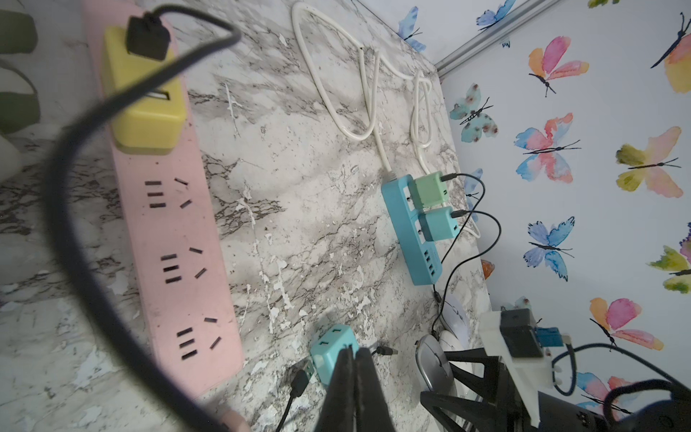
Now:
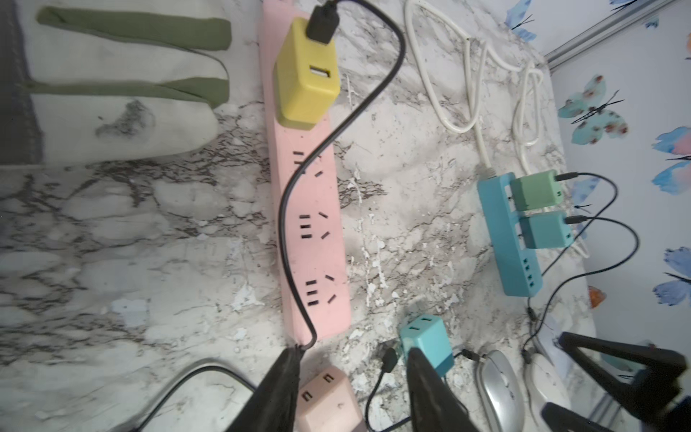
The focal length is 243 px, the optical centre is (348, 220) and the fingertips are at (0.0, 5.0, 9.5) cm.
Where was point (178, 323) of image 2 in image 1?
out of view
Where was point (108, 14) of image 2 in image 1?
out of view
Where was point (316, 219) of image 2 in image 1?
[186, 256]
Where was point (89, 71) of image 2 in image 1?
out of view
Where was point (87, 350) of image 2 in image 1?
out of view
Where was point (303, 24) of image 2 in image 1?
[121, 36]
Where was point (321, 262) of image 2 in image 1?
[197, 305]
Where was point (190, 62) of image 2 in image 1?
out of view
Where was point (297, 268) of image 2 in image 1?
[163, 320]
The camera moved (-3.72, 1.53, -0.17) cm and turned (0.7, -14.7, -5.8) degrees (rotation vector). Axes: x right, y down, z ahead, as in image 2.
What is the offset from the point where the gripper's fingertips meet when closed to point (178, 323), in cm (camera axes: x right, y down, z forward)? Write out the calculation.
Same point in image 1: out of view, so can't triangulate
Estimated depth ≈ 14.3 cm
Right of the camera ≈ -10.1 cm
Down from the camera ≈ 5.7 cm
Offset = (right, down, depth) − fingertips = (-10.1, 5.7, 14.3) − (0.0, 5.0, 9.5) = (-10.1, 0.7, 4.8) cm
Between the fingers? no
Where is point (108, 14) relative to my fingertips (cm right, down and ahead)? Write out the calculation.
Same point in image 1: out of view, so can't triangulate
Estimated depth ≈ 13.7 cm
Right of the camera ≈ -13.6 cm
Down from the camera ≈ -10.9 cm
Offset = (right, down, depth) − fingertips = (-13.6, -10.9, 13.7) − (0.0, 5.0, 9.5) = (-13.6, -15.9, 4.2) cm
Between the fingers? no
